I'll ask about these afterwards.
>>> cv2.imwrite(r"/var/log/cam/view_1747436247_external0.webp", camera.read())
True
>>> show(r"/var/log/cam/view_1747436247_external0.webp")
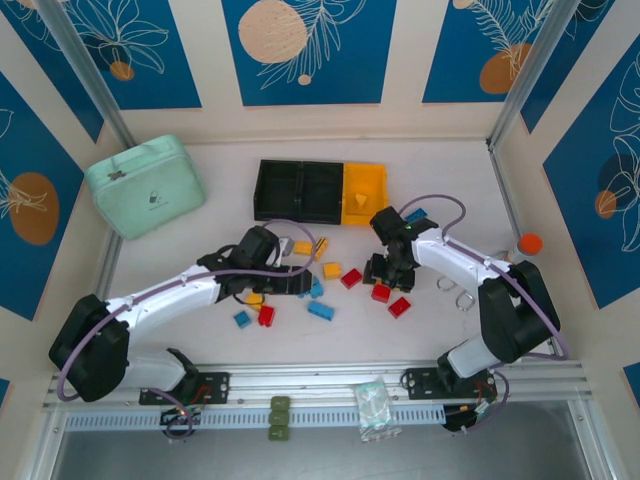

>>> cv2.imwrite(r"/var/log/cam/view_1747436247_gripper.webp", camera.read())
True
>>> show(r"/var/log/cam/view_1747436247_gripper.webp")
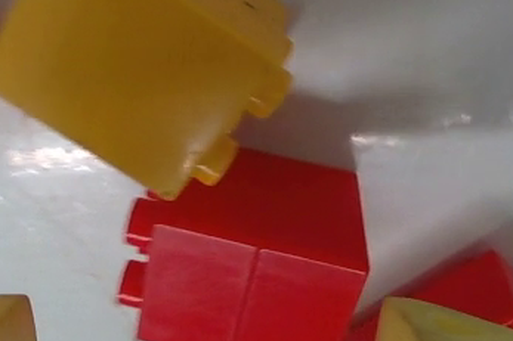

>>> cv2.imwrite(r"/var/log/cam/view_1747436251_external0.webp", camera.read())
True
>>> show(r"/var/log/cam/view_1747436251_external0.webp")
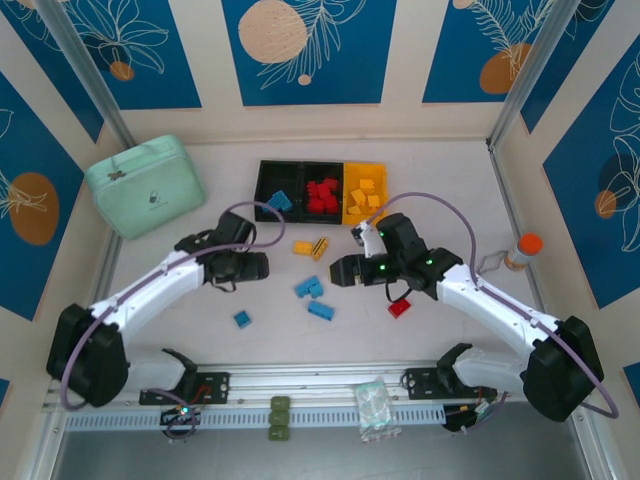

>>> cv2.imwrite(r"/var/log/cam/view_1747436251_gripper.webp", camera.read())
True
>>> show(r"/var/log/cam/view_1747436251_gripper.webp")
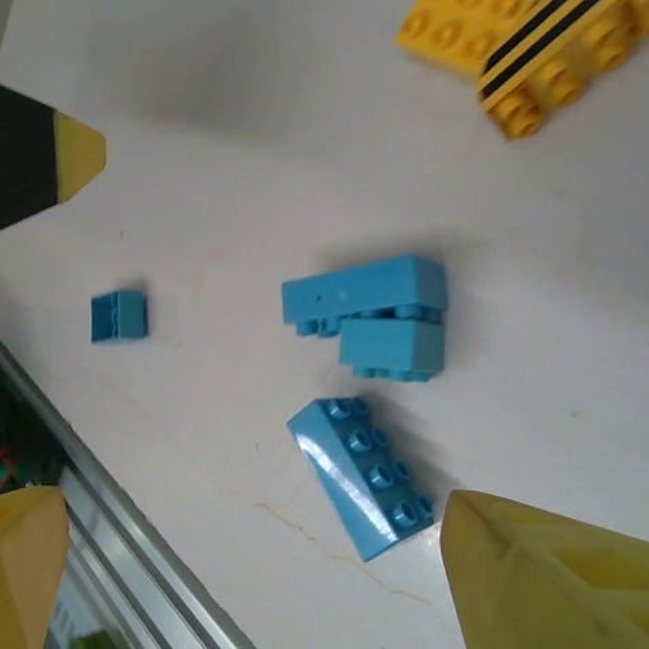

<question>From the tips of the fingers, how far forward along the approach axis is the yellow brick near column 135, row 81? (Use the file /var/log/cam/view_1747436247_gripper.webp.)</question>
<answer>0.5 inches more.</answer>
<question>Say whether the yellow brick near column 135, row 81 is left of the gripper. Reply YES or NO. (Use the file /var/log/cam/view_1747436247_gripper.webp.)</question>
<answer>YES</answer>
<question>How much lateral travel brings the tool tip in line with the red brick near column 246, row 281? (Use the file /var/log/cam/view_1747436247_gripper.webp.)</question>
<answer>I'd say 0.3 inches right.</answer>
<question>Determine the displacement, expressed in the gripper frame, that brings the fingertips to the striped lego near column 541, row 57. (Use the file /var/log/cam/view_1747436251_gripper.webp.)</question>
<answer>3.8 inches right, 2.9 inches up and 5.1 inches forward, gripper frame.</answer>
